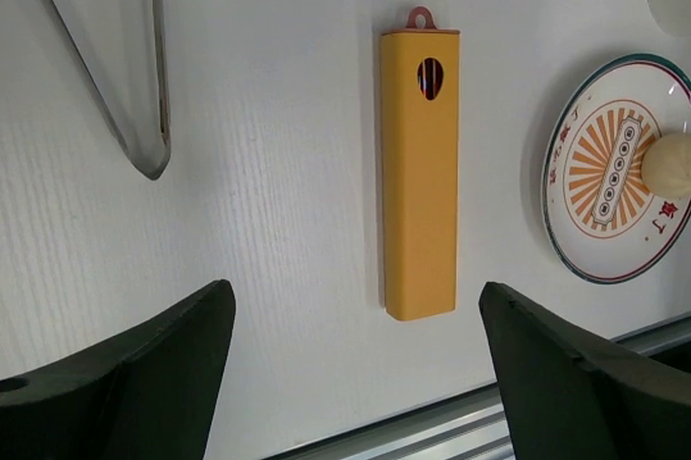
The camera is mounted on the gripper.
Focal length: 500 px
**how far ahead of the gripper tips is the patterned plate at column 612, row 228 along its axis
Options: 12.9 cm | 21.8 cm**
21.8 cm

**To grab the patterned plate at column 612, row 228, do I steer left or right?
Options: right | left**
right

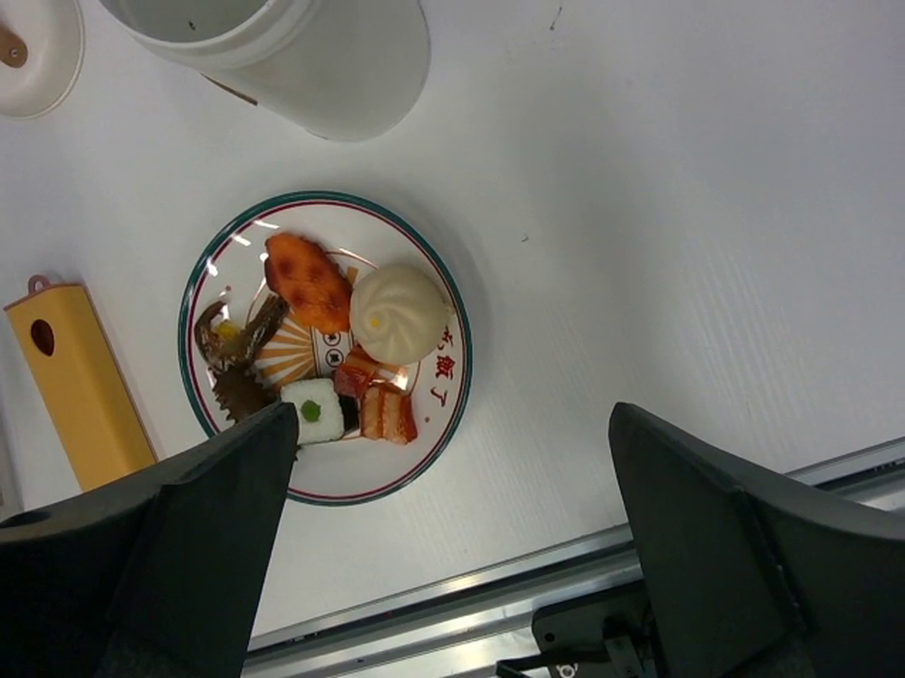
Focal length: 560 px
**how far ahead of the gripper tips is the food at column 400, row 314 along its axis
Options: 13.3 cm | 8.2 cm | 21.4 cm | 34.5 cm**
13.3 cm

**To grab the round patterned plate at column 357, row 469, do I steer left or right?
Options: left | right**
left

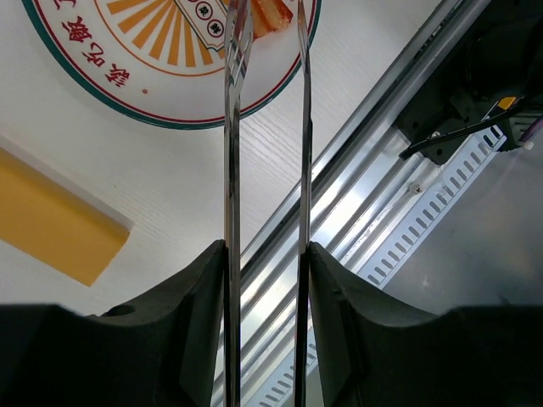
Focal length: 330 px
**how far ahead of the gripper tips is the plate at column 148, row 57 along its axis
Options: 5.6 cm | 9.4 cm | 15.9 cm | 26.8 cm**
15.9 cm

**To grab the plate at column 148, row 57, do I steer left or right?
Options: left | right**
left

